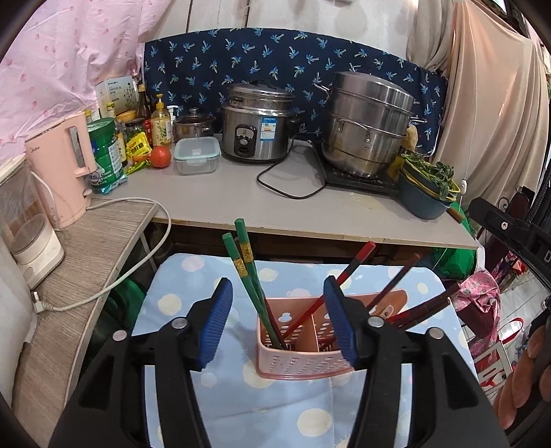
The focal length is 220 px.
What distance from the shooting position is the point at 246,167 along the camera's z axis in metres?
0.697

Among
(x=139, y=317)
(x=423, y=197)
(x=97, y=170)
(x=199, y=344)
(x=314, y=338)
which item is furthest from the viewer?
(x=423, y=197)

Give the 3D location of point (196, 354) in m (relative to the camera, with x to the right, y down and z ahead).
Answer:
(-0.028, 0.046, 0.062)

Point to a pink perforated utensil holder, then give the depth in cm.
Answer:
(301, 361), 19.5 cm

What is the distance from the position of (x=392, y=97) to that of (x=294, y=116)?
0.341m

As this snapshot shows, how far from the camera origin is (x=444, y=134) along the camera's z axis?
717 mm

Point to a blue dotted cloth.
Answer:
[241, 410]

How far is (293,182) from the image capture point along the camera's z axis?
0.646 meters

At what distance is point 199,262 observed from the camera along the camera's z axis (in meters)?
0.422

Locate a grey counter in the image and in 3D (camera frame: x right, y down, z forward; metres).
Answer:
[241, 193], at (-0.090, -0.081, 0.566)

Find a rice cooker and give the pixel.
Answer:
(257,127)

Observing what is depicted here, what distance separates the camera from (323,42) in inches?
24.74

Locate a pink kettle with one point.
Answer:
(63, 165)

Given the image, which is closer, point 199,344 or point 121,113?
point 199,344

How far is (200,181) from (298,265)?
0.374 meters

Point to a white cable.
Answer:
[120, 280]

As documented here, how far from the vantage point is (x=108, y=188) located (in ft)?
1.593

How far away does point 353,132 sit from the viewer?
0.552 m

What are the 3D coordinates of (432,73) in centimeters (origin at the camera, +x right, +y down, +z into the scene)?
(75.5, -72.8, 62.8)

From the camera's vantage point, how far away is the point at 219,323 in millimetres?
89

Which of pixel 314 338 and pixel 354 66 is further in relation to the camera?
pixel 354 66

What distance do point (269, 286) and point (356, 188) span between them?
456 mm

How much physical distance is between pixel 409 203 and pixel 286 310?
0.605 m
